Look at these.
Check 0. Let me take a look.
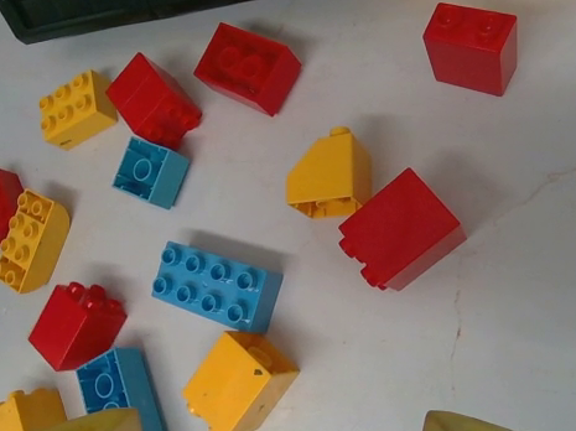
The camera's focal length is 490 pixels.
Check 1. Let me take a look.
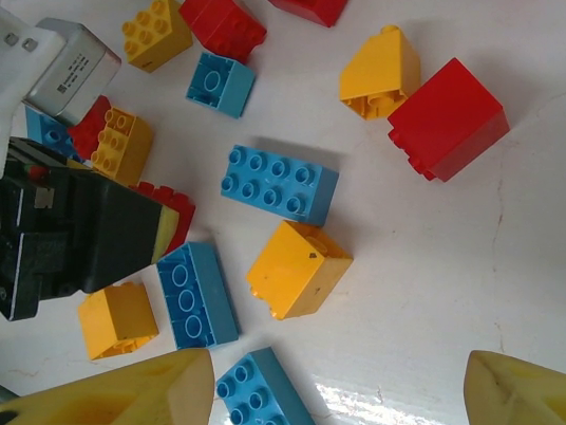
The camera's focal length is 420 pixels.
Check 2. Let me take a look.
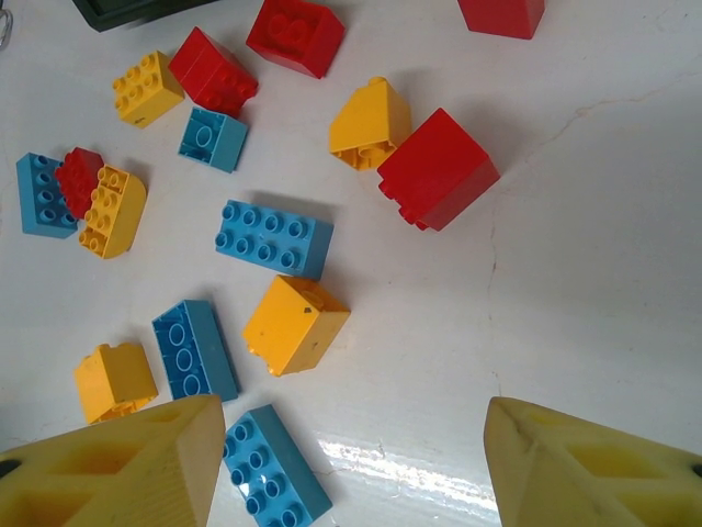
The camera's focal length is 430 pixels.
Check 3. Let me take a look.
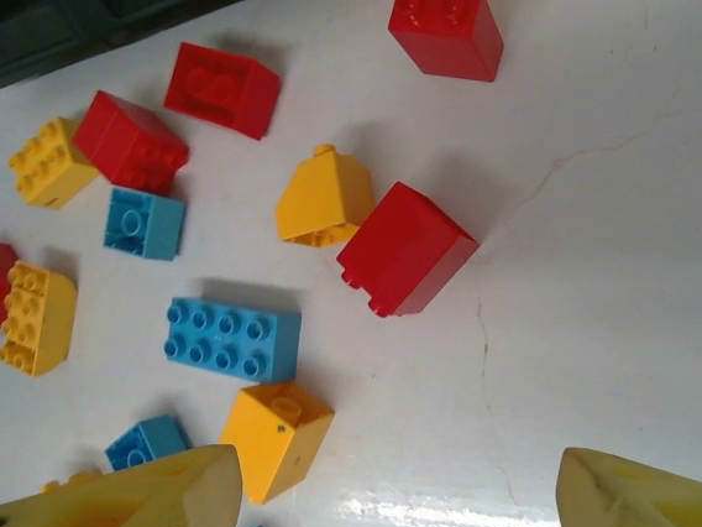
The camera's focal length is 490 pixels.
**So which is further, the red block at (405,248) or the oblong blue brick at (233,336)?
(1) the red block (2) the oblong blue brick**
2

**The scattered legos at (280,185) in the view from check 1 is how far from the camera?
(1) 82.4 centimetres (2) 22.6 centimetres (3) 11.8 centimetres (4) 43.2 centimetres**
2

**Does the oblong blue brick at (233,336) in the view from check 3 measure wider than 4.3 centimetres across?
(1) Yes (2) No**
2

